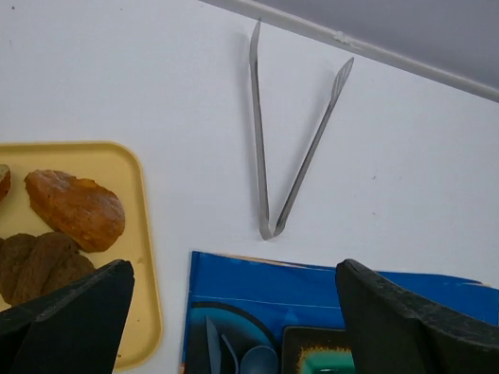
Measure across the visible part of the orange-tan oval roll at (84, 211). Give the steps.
True size ≈ 9.9 cm
Endpoints: (30, 172), (118, 236)
Size in the image = √((118 - 30)² + (236 - 172)²) = 109 px
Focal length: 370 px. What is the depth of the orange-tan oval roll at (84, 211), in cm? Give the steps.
Depth = focal length · true size / size in the image = 370 · 9.9 / 109 = 33.6 cm
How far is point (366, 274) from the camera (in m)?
0.120
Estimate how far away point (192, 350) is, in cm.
35.5
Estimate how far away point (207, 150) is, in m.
0.419
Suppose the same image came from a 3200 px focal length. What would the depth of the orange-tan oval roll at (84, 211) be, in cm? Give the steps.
Depth = focal length · true size / size in the image = 3200 · 9.9 / 109 = 290.6 cm
